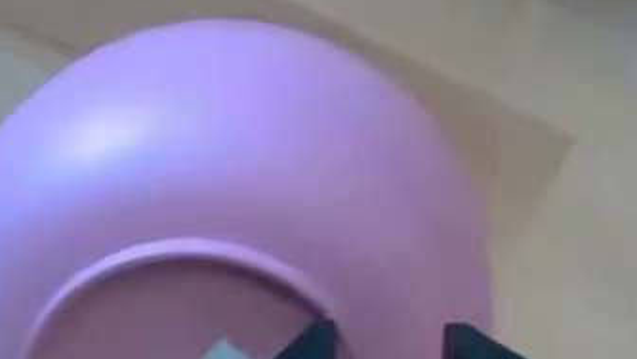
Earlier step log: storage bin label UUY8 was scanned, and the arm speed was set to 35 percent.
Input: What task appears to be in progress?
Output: Handling a bowl with a gripper
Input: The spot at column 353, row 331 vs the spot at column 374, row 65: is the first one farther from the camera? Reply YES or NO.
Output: NO
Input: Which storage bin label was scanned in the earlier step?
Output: UUY8
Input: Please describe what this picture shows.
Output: A close, slightly blurred view shows a round, smooth pinkish-purple object with a raised ring, resting on a pale surface, with dark gripper tips at the lower edge.
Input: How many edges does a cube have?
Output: Twelve edges
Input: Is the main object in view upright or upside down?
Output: It appears to be upside down.
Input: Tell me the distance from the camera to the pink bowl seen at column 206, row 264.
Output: Around 11 centimeters
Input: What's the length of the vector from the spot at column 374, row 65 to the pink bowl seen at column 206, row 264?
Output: Around 9 centimeters
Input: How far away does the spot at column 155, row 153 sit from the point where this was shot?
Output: Around 11 centimeters
